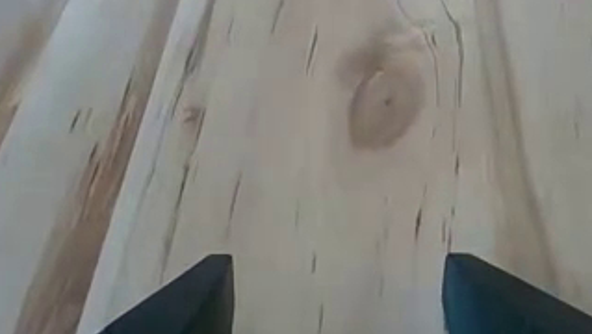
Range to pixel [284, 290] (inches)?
Approximately 4.8 inches.
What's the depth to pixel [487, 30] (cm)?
Approximately 15.1 centimetres.
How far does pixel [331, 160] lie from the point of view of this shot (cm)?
Approximately 13.9 centimetres.
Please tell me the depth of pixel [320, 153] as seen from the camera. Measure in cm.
Approximately 14.1 centimetres.
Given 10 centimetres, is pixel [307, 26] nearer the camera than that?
No.
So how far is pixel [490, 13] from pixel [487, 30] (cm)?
Approximately 0.6 centimetres.
